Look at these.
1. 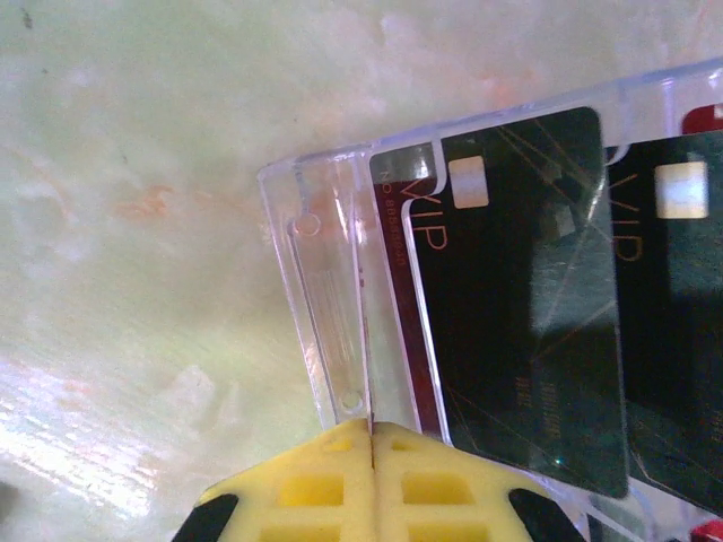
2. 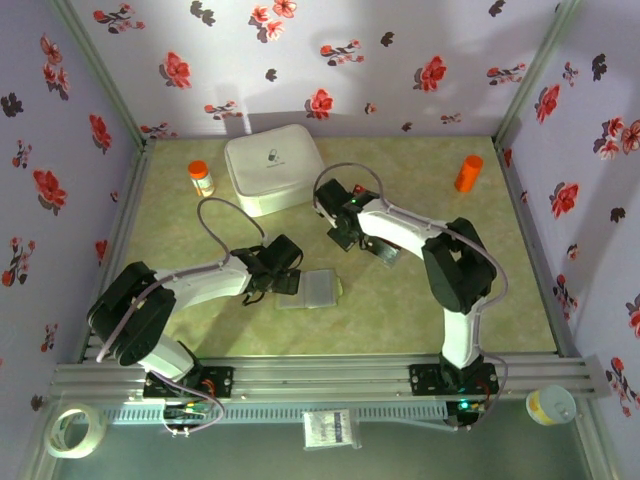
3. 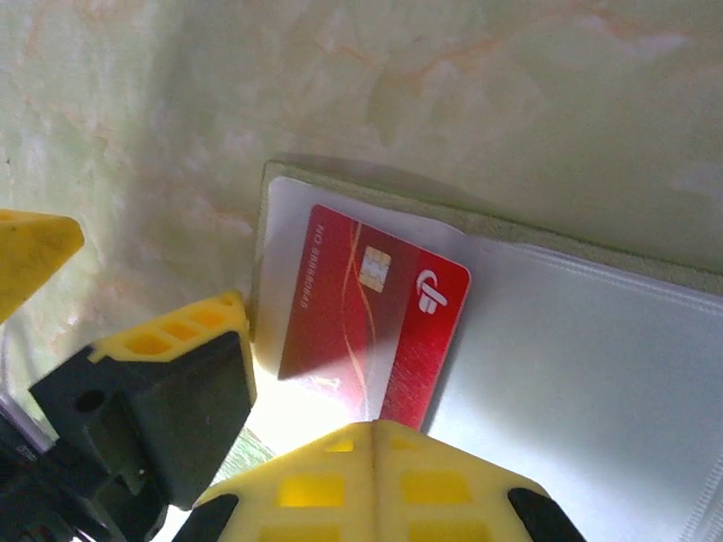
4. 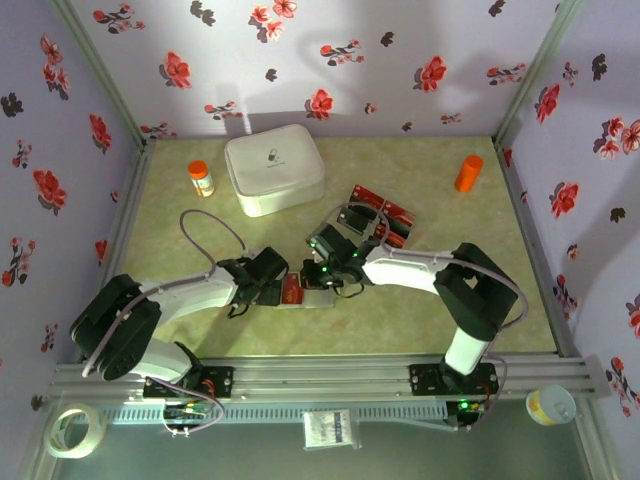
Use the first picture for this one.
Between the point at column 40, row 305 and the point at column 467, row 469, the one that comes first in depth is the point at column 467, row 469.
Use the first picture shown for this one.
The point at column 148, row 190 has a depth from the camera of 5 inches.
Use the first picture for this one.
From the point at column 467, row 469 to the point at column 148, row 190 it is 4 inches.
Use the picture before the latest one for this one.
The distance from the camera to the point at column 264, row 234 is 6 inches.
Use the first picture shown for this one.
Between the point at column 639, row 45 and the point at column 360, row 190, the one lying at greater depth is the point at column 639, row 45.
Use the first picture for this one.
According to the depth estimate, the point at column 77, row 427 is 5 inches from the camera.
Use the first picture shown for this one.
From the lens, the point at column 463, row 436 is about 5 inches away.
